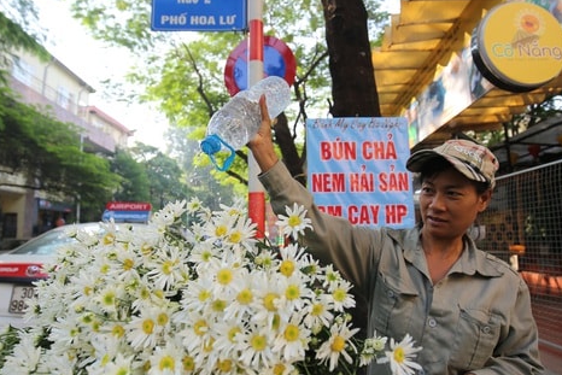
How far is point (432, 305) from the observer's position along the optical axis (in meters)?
1.39

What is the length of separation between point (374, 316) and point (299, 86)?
10909 millimetres

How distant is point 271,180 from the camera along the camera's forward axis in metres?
1.34

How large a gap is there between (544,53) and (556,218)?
5.82 feet

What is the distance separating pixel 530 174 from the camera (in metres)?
4.91

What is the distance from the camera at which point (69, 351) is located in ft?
3.35

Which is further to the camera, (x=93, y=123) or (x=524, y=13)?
(x=93, y=123)

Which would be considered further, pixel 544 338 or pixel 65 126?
pixel 65 126

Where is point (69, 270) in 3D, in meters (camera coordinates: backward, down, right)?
(-1.36, 0.25, -0.65)

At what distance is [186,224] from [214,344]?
18.2 inches

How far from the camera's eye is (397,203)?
125 inches

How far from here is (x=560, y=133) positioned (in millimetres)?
7470

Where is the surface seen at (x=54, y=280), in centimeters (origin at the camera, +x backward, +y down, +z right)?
(-140, 29, -71)

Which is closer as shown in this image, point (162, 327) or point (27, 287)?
point (162, 327)

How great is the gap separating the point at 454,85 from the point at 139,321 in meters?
5.96

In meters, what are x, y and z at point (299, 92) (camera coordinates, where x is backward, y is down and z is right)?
(-12.04, -2.55, 0.50)

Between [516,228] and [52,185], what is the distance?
2112cm

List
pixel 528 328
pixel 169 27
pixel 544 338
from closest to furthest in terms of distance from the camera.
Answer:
pixel 528 328, pixel 169 27, pixel 544 338

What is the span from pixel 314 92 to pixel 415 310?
12111mm

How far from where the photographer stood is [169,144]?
22.2 metres

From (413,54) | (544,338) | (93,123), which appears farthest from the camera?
(93,123)

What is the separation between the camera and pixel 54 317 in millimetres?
1257

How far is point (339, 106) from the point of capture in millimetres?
3452
